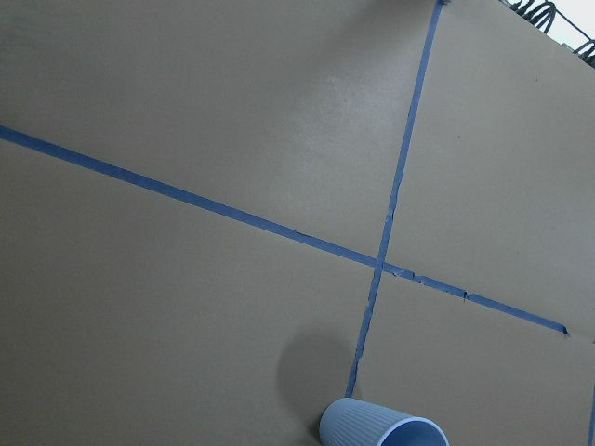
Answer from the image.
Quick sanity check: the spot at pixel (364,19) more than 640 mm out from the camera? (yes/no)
No

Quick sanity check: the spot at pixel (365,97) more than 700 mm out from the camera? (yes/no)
No

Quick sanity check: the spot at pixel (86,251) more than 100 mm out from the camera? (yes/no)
Yes

